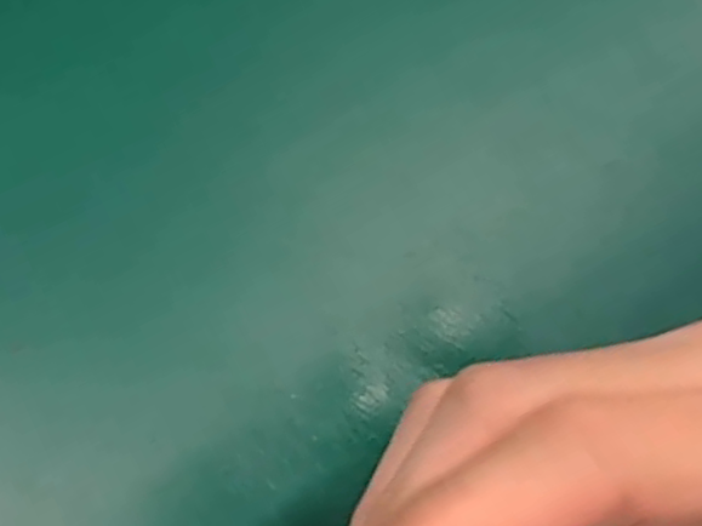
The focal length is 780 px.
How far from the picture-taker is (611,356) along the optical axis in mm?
172

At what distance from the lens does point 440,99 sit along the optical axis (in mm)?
410

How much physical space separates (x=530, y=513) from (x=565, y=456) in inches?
0.43

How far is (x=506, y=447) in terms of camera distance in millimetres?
145

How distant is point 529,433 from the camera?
145mm

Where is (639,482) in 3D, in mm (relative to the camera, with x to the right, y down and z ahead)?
(44, 35, 140)

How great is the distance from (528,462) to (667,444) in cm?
2.2

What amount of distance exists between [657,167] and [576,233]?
0.050m

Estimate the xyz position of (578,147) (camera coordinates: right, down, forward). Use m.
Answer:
(0.105, -0.057, 0.406)

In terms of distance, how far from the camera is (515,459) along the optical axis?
14.2 cm

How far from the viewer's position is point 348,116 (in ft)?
1.364

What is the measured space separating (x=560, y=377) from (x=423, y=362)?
0.106 metres

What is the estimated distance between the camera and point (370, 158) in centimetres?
42.3

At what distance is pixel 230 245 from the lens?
433 millimetres

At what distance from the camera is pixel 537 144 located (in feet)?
1.353

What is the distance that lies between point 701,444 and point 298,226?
1.009 feet

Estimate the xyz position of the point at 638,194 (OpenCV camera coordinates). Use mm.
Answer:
(130, -34, 405)
